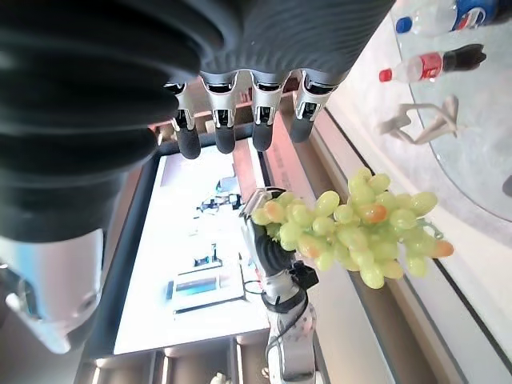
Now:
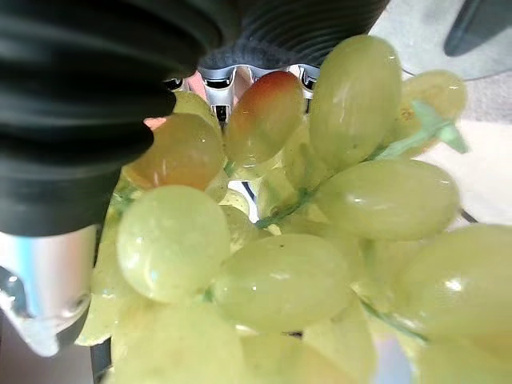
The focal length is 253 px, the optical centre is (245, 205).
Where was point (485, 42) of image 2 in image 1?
out of view
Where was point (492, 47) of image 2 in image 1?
out of view
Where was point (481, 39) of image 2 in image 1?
out of view
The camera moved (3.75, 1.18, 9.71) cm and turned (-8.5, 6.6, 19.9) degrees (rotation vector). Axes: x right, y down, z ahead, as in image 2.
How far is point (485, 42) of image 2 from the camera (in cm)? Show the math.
In image 1: out of view, so can't triangulate
Estimated depth ≈ 48.5 cm
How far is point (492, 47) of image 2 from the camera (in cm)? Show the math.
In image 1: out of view, so can't triangulate
Estimated depth ≈ 48.0 cm
